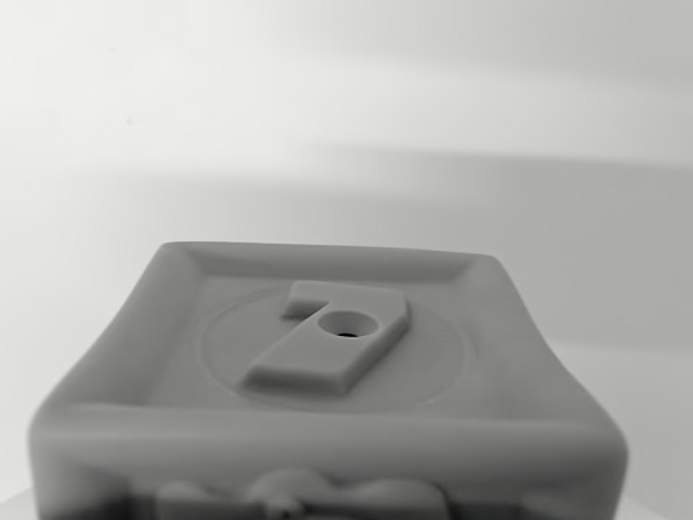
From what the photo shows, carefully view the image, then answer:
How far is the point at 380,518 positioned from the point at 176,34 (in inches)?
6.20

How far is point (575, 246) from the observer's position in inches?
8.19

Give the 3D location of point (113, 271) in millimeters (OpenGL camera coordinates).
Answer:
(-72, -4, -209)

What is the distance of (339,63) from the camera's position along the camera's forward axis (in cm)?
19.2

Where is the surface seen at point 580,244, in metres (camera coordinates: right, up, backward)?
(0.072, 0.005, -0.208)

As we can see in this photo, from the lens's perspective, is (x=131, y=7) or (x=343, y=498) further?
(x=131, y=7)

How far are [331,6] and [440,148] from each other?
1.99 inches

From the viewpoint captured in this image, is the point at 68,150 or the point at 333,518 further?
the point at 68,150

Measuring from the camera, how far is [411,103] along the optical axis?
19.5 centimetres

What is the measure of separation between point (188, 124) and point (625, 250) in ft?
0.449

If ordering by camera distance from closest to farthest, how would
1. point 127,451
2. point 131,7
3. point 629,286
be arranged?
point 127,451, point 131,7, point 629,286

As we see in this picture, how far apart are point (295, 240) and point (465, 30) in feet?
0.256

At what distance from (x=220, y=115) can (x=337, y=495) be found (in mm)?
147

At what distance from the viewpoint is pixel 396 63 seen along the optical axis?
0.192 m

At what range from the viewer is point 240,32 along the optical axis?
0.621 ft

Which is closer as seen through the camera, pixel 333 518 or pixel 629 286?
pixel 333 518

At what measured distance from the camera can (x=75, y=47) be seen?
190mm

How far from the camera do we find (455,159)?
0.656 feet

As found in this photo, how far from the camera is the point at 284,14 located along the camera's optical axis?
18.8 cm

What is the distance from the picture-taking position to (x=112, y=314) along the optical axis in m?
0.213

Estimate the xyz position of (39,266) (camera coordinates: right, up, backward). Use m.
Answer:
(-0.095, -0.002, -0.208)

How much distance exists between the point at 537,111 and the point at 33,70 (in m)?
0.144

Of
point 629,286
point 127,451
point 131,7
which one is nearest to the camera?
point 127,451
